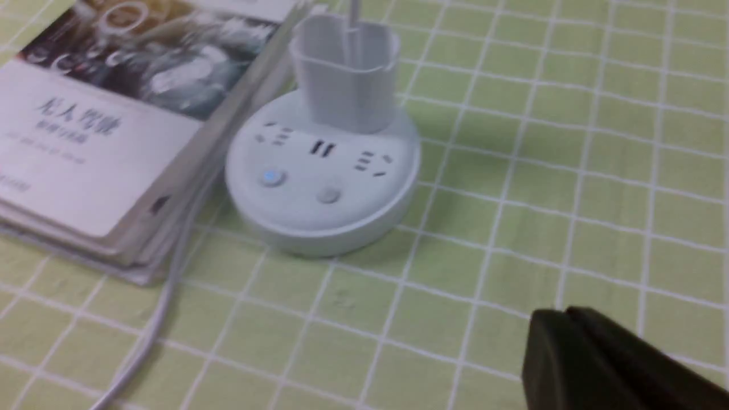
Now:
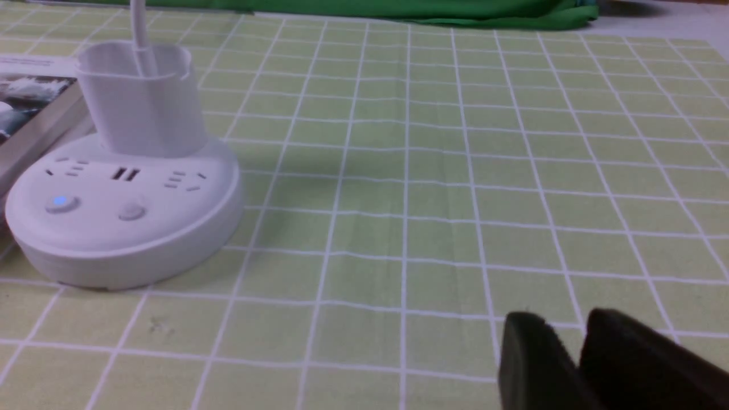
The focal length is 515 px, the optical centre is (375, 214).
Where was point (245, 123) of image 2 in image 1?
[425, 75]
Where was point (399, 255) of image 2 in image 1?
[560, 262]
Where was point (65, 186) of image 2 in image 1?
[274, 157]
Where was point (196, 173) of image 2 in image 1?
[383, 155]
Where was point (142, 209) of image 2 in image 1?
[337, 194]
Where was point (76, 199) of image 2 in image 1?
[284, 174]
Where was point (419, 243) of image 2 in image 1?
[582, 253]
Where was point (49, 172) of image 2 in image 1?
[260, 138]
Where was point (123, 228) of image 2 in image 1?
[320, 210]
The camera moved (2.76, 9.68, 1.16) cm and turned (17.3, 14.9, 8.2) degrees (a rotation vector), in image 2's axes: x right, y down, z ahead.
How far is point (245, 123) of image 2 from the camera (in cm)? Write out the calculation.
Match in image 1: (425, 75)
Lens distortion: small
Corrected for the turn = (425, 75) rotated by (-17.3, -14.9, -8.2) degrees = (281, 237)
Parallax in y = 237 - 123 = 114 px
Pixels from centre = 237 - 214 = 23 px
Depth = (focal length × move down - pixels from centre × move ahead) / parallax = (515 × 9.68 - 23 × 1.16) / 114 = (4985.2 - 26.68) / 114 = 4958.52 / 114 = 43.5 cm
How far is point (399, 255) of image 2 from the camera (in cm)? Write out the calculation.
Match in image 1: (560, 262)
Lens distortion: small
Corrected for the turn = (560, 262) rotated by (-17.3, -14.9, -8.2) degrees = (442, 402)
Parallax in y = 402 - 255 = 147 px
Pixels from centre = 402 - 214 = 188 px
Depth = (focal length × move down - pixels from centre × move ahead) / parallax = (515 × 9.68 - 188 × 1.16) / 147 = (4985.2 - 218.08) / 147 = 4767.12 / 147 = 32.4 cm
